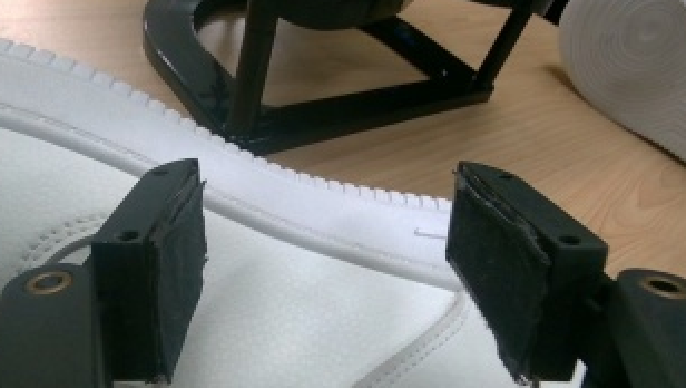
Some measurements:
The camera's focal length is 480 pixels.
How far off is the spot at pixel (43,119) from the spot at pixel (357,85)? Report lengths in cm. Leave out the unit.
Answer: 30.6
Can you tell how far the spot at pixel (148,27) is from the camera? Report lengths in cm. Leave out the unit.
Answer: 33.7
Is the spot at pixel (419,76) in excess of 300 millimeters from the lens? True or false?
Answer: true
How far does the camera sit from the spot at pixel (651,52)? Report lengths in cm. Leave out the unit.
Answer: 45.8
